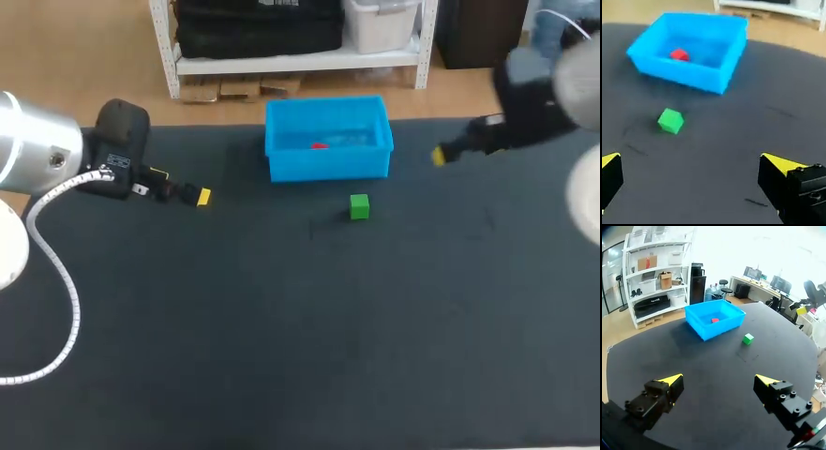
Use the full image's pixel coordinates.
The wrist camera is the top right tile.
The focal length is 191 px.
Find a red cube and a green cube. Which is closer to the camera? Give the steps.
Red cube: pixel (681, 54), depth ≈ 40.9 cm
Green cube: pixel (669, 120), depth ≈ 31.9 cm
Compare the depths: 31.9 < 40.9
Answer: green cube
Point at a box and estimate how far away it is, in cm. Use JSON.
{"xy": [681, 73], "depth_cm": 36.8}
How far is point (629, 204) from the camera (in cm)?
26.2
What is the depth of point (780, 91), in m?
0.344
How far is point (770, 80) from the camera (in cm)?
36.3
